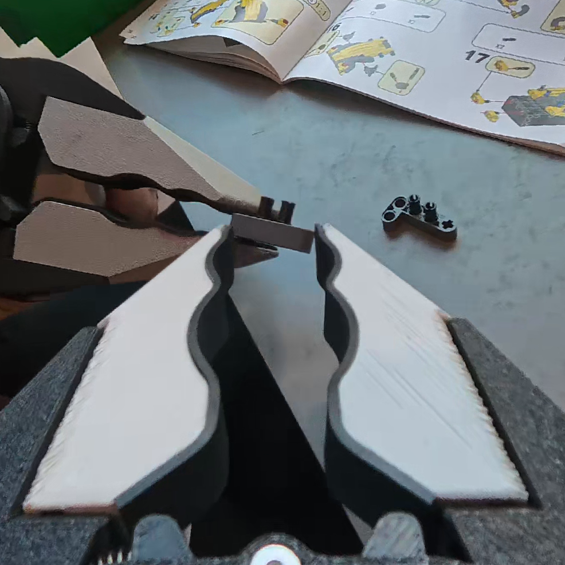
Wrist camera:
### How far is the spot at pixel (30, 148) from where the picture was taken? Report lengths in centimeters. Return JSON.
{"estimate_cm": 18.5}

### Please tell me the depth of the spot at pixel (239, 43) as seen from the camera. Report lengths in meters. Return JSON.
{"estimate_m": 0.279}

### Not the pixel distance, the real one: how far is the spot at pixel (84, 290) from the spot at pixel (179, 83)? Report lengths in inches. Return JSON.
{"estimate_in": 7.8}

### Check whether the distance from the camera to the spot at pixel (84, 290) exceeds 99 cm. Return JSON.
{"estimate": false}

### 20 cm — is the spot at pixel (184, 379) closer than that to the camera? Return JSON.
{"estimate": true}

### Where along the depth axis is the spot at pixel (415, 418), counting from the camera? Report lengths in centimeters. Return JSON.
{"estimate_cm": 7.5}

